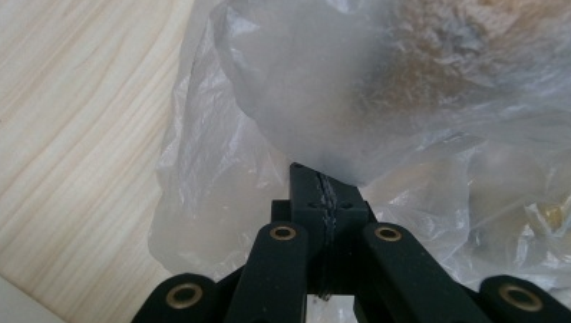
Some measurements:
how far away is the surface at (33,259) from the camera in this shot
(Unit: cm) Format: JSON
=> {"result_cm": 17.8}
Depth comparison between the surface at (82,174) and the surface at (304,144): which is farther? Format: JSON
=> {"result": "surface at (82,174)"}
Estimate the true distance between the surface at (82,174) and the surface at (33,259). (Unit: cm) Format: JSON
=> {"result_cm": 5.4}
Work out how far the surface at (304,144) is from the surface at (66,104). (Unit: cm) Format: JSON
=> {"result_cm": 17.5}
How far does the surface at (271,125) lie from the point of view of this shot (cm)? Format: JSON
=> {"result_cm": 12.5}
Along the viewing direction, how far away is the surface at (104,16) (cm)? Format: JSON
=> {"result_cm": 21.9}
The surface at (104,16) to the surface at (43,38), how far (cm)? Format: JSON
=> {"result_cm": 4.3}
The surface at (66,104) — depth (cm)? Format: JSON
=> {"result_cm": 20.3}
